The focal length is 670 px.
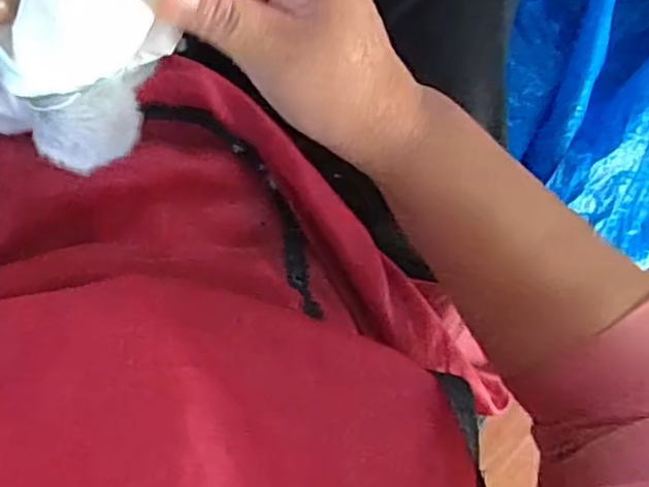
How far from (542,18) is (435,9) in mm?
500

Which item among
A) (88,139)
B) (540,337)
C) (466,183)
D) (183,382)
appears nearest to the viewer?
(183,382)

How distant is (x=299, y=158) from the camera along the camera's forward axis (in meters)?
0.415

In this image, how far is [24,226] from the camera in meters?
0.348

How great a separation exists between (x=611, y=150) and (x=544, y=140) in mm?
77

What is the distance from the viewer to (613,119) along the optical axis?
849mm

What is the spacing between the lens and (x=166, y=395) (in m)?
0.201

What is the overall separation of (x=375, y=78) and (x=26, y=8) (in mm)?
133

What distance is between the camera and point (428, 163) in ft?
0.934

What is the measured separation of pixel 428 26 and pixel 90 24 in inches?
9.49

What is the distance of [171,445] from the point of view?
18.3 cm

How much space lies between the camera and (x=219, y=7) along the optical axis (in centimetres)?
23.8

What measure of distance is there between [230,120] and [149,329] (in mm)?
202

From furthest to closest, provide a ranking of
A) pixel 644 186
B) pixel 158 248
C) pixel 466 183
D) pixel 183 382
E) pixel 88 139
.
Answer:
pixel 644 186 → pixel 158 248 → pixel 466 183 → pixel 88 139 → pixel 183 382

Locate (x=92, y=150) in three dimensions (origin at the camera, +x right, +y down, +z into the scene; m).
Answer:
(-0.084, -0.034, 0.235)

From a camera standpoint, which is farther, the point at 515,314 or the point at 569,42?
the point at 569,42

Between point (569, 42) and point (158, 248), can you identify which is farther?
point (569, 42)

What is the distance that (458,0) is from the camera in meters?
0.416

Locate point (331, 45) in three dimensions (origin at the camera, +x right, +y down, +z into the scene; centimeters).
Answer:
(0.3, -7.6, 25.6)

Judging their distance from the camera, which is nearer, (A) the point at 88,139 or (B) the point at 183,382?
(B) the point at 183,382

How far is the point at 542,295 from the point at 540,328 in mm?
18

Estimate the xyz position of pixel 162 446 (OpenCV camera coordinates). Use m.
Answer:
(-0.044, 0.055, 0.183)

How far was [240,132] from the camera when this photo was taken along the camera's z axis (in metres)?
0.408
